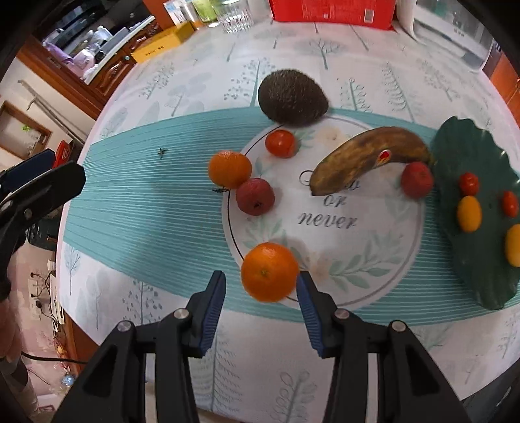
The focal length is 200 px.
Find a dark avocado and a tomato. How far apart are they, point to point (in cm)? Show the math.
Dark avocado: pixel (292, 98), depth ≈ 15.2 cm
Tomato: pixel (280, 143), depth ≈ 17.2 cm
Difference across the image ≈ 4.1 cm
Depth difference = 17.2 - 15.2 = 2.0 cm
Straight-line distance = √(difference across the image² + depth difference²) = √(4.1² + 2.0²) = 4.6 cm
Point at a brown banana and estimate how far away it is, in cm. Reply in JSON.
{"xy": [367, 159], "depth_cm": 14.5}
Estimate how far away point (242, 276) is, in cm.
14.5
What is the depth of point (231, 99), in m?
0.227
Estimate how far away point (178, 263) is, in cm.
19.1
